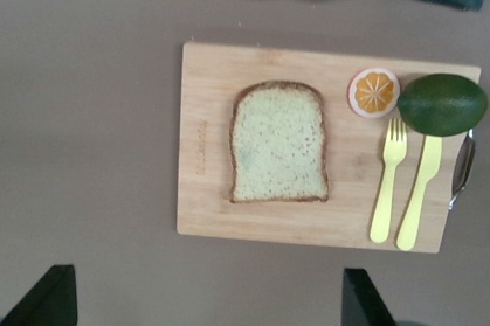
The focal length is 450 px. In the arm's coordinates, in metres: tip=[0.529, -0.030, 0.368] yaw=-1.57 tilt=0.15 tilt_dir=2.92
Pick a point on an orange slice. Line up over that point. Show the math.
Orange slice: at (374, 88)
Going straight down, the gripper lands at: (241, 84)
Gap right in the image ≈ 0.148 m
Gap up in the image ≈ -0.004 m
Image right, in the arm's axes = (cos(yaw), sin(yaw)) = (cos(-1.57), sin(-1.57)) = (0.001, -1.000)
Image up, in the arm's axes = (-sin(yaw), cos(yaw)) = (1.000, 0.001)
Move = gap right * image right + gap up * image up = 0.148 * (0.001, -1.000) + (-0.004) * (1.000, 0.001) = (-0.004, -0.148) m
Goal = tip + move = (0.529, -0.030) + (-0.004, -0.148) = (0.525, -0.178) m
Distance to move = sqrt((-0.004)^2 + (-0.148)^2) = 0.148 m
Already lined up (within 0.02 m)? 0.148 >= 0.02, so no
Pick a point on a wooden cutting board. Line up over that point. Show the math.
Wooden cutting board: at (219, 71)
Going straight down, the gripper lands at: (241, 84)
Gap right in the image ≈ -0.024 m
Gap up in the image ≈ 0.014 m
Image right, in the arm's axes = (cos(yaw), sin(yaw)) = (cos(-1.57), sin(-1.57)) = (0.001, -1.000)
Image up, in the arm's axes = (-sin(yaw), cos(yaw)) = (1.000, 0.001)
Move = gap right * image right + gap up * image up = -0.024 * (0.001, -1.000) + 0.014 * (1.000, 0.001) = (0.014, 0.024) m
Goal = tip + move = (0.529, -0.030) + (0.014, 0.024) = (0.543, -0.006) m
Distance to move = sqrt(0.014^2 + 0.024^2) = 0.028 m
Already lined up (within 0.02 m)? 0.028 >= 0.02, so no
